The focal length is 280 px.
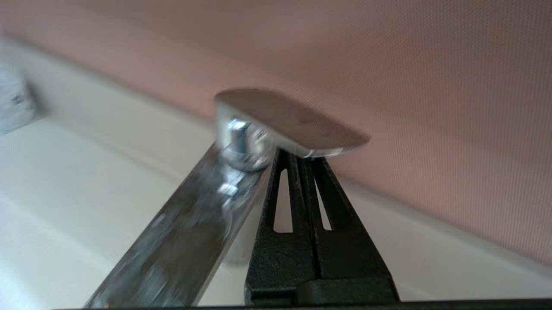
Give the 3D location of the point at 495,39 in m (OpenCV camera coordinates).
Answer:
(0.127, -0.068, 0.159)

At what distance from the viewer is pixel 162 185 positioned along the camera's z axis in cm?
30.2

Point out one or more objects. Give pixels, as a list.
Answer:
- chrome faucet lever [293, 121]

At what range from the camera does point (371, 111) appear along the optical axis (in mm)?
210

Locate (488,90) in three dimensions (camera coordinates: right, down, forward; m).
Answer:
(0.133, -0.041, 0.173)

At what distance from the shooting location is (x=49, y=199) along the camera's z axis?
0.875 feet

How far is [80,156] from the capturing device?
315 millimetres

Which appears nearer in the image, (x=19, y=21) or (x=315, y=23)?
(x=315, y=23)

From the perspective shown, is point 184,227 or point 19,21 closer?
point 184,227

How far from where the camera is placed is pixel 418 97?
0.192m

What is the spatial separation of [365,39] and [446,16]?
0.157ft

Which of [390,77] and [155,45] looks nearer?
[390,77]

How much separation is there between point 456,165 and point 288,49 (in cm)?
15.3

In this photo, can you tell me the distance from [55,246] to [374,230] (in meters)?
0.284

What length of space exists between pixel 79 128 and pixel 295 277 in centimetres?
38.2

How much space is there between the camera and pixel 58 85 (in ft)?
1.079

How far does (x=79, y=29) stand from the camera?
11.29 inches

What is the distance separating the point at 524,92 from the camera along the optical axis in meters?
0.167
